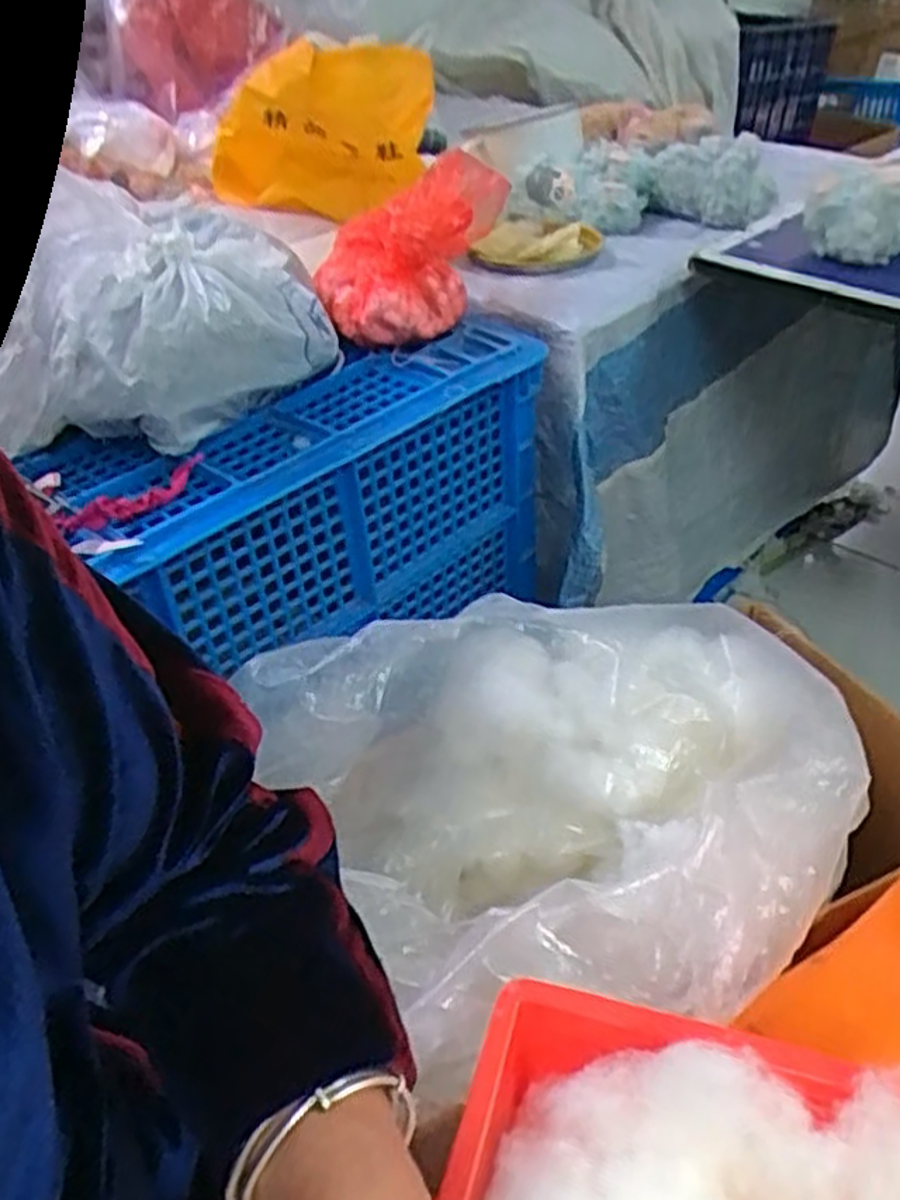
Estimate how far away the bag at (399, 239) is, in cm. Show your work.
Edges: (463, 150), (357, 344)
Real span ≈ 19.4 cm
Span in pixels = √((463 - 357)² + (344 - 150)²) = 221 px
Focal length ≈ 950 px
Distance = focal length · real span / span in pixels = 950 · 19.4 / 221 = 83.4 cm
